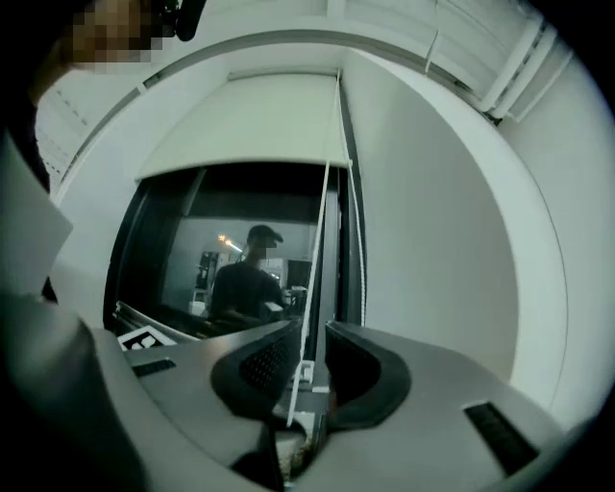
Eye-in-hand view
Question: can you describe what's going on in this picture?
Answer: a gripper with dark padded jaws is reaching toward a white cord by a dark window with a partly lowered pale blind, and a person in a cap is reflected in the glass.

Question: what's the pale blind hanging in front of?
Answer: it's hanging over the top part of a dark window.

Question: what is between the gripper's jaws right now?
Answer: a thin white cord

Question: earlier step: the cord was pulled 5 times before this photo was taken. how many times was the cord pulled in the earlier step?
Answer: the cord was pulled 5 times.

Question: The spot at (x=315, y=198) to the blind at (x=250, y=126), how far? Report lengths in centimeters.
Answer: approx. 33.8 cm

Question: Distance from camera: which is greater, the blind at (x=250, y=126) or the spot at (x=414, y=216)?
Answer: the blind at (x=250, y=126)

